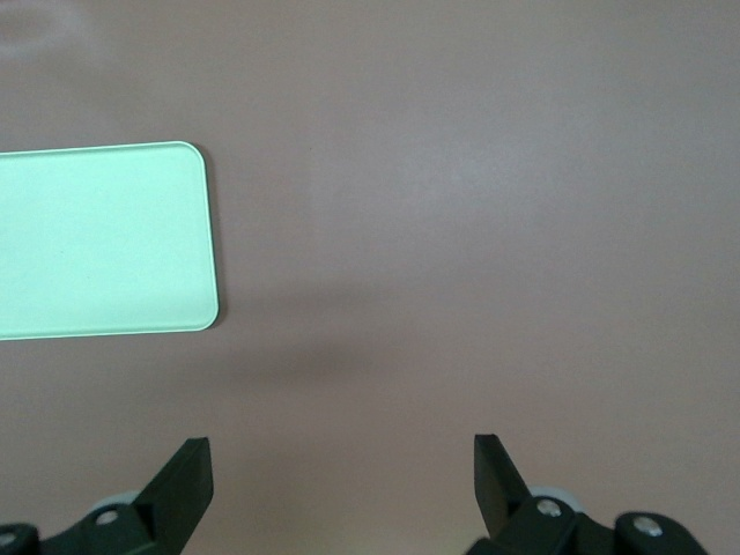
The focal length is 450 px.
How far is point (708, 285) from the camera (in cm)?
61.1
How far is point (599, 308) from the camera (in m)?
0.621
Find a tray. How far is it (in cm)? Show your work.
Location: (106, 245)
Opposite edges: (101, 147), (109, 333)
Size in the image = √((109 - 101)² + (333 - 147)²) = 186 px
True size ≈ 26.5 cm
Distance from the camera = focal length · true size / size in the image = 450 · 26.5 / 186 = 64.1 cm
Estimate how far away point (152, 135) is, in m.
0.616
